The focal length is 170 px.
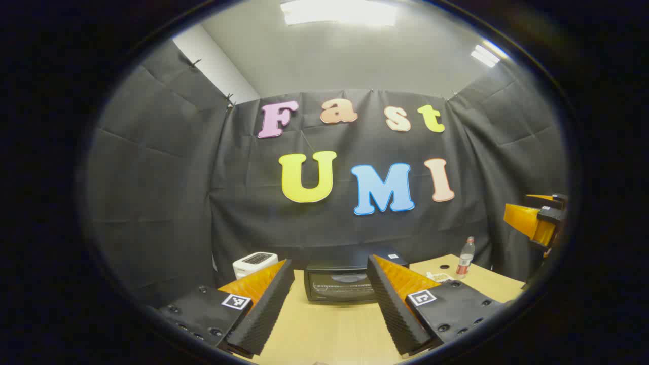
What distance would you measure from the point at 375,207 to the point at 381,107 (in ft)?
2.621

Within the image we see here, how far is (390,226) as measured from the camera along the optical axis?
33.26 inches

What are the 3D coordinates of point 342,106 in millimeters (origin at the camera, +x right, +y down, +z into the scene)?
(126, -653, 1036)

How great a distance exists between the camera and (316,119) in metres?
1.031

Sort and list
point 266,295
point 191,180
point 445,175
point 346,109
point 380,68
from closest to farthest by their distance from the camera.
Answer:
point 266,295 → point 191,180 → point 445,175 → point 346,109 → point 380,68

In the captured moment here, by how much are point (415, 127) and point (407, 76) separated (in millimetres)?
1627

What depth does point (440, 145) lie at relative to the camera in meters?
0.934

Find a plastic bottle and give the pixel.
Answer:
(466, 258)

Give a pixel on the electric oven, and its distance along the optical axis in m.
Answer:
(341, 284), 0.465 m

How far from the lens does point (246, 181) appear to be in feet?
3.115

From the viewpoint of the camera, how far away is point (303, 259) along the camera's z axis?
2.785ft

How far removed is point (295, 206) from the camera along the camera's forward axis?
2.981 feet

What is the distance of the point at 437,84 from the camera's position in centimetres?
157.1

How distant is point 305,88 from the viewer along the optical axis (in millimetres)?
2151

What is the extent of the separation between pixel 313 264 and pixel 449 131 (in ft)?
4.580

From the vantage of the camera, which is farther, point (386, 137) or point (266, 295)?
point (386, 137)

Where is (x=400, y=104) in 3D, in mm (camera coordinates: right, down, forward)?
(583, -710, 1002)

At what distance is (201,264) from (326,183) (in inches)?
38.38

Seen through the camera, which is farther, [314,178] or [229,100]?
[229,100]

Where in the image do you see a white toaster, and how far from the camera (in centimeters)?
(254,262), 56.4 centimeters
